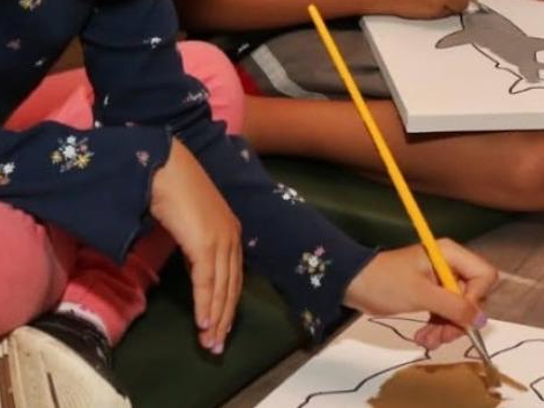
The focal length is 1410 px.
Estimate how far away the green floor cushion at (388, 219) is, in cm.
141.7
